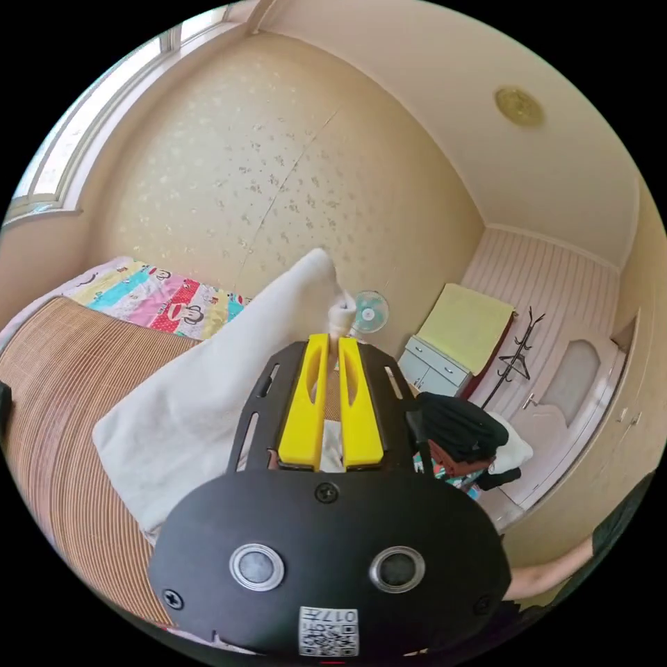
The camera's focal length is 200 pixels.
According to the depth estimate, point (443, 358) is 2.22 meters from the camera.
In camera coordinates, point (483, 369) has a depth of 2.00 meters.
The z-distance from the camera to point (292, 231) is 1.44 meters.
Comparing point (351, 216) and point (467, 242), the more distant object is point (467, 242).
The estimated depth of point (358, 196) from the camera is 1.53 meters.
